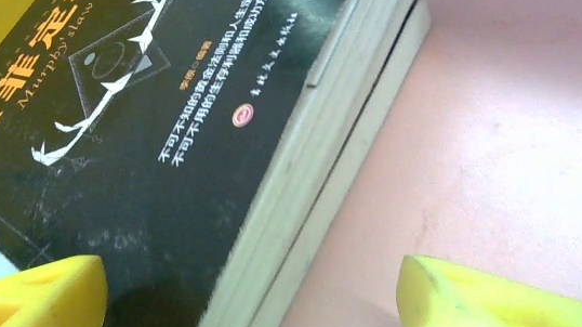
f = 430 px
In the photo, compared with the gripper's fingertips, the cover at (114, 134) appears higher.
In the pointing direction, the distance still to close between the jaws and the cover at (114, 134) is 48 millimetres.
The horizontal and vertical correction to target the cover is 43 millimetres left and 10 millimetres up.
